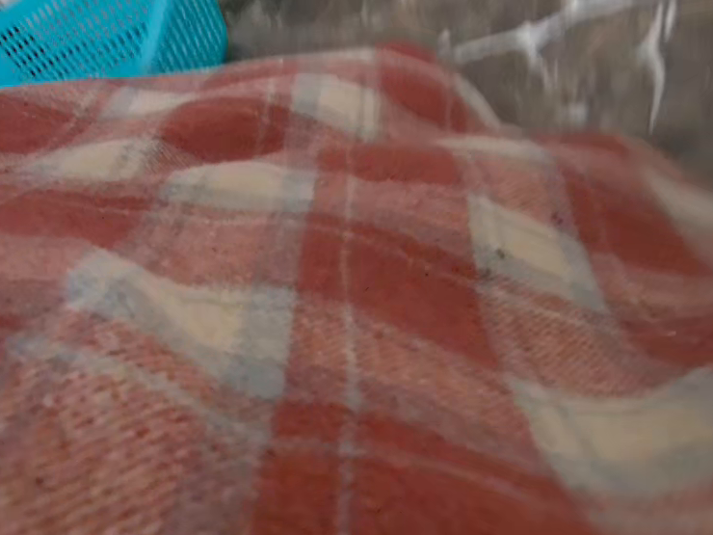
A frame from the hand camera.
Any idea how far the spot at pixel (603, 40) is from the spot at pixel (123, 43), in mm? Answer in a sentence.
The 3D distance between the spot at pixel (603, 40) and the spot at pixel (123, 43) comes to 431 mm.

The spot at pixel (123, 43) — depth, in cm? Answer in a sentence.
The spot at pixel (123, 43) appears at a camera distance of 63.5 cm.

